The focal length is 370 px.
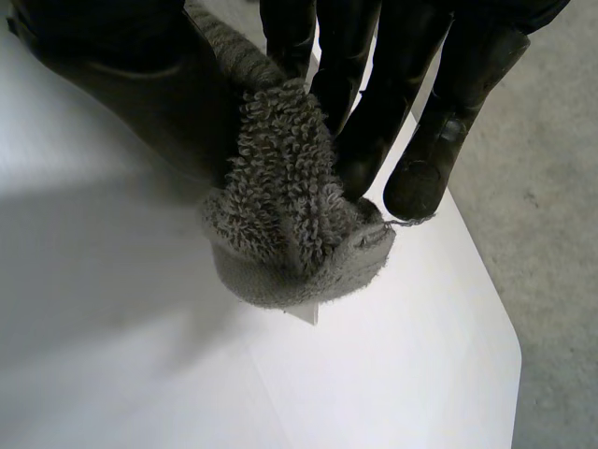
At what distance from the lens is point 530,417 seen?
0.645m

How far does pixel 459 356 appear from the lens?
1.317ft

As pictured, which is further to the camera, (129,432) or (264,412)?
(264,412)

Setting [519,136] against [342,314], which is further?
[519,136]

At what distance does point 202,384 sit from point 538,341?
2.113 ft

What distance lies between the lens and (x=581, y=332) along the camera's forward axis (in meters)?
0.575

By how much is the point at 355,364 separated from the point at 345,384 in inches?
0.81

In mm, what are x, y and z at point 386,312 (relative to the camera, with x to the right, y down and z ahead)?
(78, 79, 318)

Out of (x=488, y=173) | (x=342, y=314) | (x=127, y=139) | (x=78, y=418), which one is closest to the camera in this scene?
(x=78, y=418)

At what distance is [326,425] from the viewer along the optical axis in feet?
0.718

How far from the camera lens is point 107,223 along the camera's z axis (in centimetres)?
16.4

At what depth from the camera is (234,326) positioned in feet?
0.644

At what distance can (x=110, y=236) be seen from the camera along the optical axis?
0.536 feet

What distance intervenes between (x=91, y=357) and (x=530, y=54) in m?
0.656

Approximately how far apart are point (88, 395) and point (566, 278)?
665mm

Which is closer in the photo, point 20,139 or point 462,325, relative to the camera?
point 20,139

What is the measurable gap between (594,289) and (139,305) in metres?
0.658

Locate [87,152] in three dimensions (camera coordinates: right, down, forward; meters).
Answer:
(-0.096, -0.032, 0.169)

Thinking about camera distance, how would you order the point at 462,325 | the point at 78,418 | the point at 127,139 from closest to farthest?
the point at 78,418
the point at 127,139
the point at 462,325

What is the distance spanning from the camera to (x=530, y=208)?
580 millimetres

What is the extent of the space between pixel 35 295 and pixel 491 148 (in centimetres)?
63.4

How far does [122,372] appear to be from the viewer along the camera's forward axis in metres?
0.148

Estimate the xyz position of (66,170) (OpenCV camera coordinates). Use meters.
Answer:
(-0.099, -0.022, 0.159)
